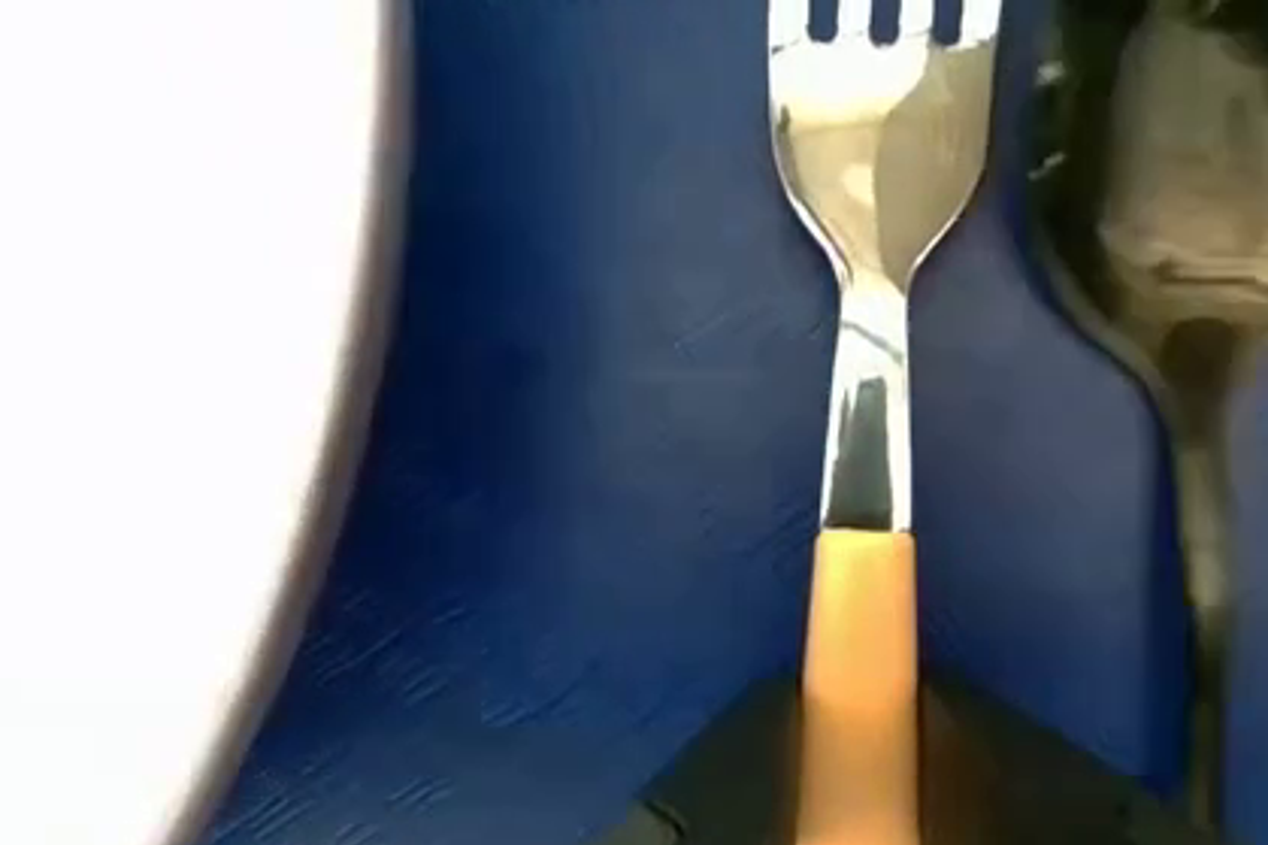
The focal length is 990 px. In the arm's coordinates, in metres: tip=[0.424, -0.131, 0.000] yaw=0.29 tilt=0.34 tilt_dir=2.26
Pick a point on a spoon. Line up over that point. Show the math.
Spoon: pixel (1227, 104)
Going straight down, the gripper lands at: (867, 716)
Gap right in the image ≈ 0.037 m
Gap up in the image ≈ 0.064 m
Image right, in the arm's axes = (cos(yaw), sin(yaw)) = (cos(0.29), sin(0.29)) = (0.958, 0.286)
Image up, in the arm's axes = (-sin(yaw), cos(yaw)) = (-0.286, 0.958)
Move = gap right × image right + gap up × image up = 0.037 × (0.958, 0.286) + 0.064 × (-0.286, 0.958) = (0.017, 0.072) m
New position = tip + move = (0.424, -0.131) + (0.017, 0.072) = (0.441, -0.059) m
Distance to move = √(0.017² + 0.072²) = 0.074 m
Lined up already (within 0.02 m)? 0.074 ≥ 0.02, so no
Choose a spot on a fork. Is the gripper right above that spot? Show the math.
Fork: pixel (882, 104)
Going straight down, the gripper lands at: (867, 716)
Gap right in the image ≈ 0.001 m
Gap up in the image ≈ 0.064 m
Image right, in the arm's axes = (cos(yaw), sin(yaw)) = (cos(0.29), sin(0.29)) = (0.958, 0.286)
Image up, in the arm's axes = (-sin(yaw), cos(yaw)) = (-0.286, 0.958)
Move = gap right × image right + gap up × image up = 0.001 × (0.958, 0.286) + 0.064 × (-0.286, 0.958) = (-0.017, 0.062) m
New position = tip + move = (0.424, -0.131) + (-0.017, 0.062) = (0.407, -0.069) m
Distance to move = √((-0.017)² + 0.062²) = 0.064 m
Lined up (within 0.02 m)? 0.064 ≥ 0.02, so no
